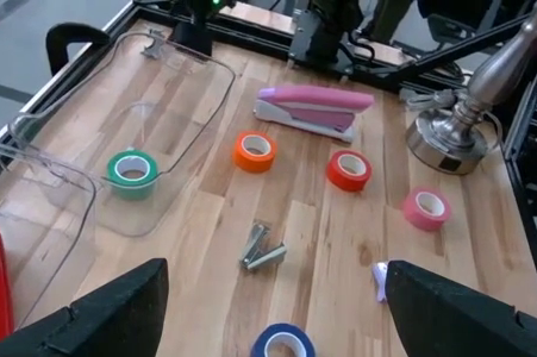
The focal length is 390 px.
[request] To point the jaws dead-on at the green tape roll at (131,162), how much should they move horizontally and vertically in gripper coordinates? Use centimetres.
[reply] left 15.4cm / down 4.6cm
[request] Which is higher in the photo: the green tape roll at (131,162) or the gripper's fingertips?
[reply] the green tape roll at (131,162)
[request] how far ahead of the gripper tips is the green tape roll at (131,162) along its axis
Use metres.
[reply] 0.384m
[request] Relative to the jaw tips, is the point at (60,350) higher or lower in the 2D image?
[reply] lower
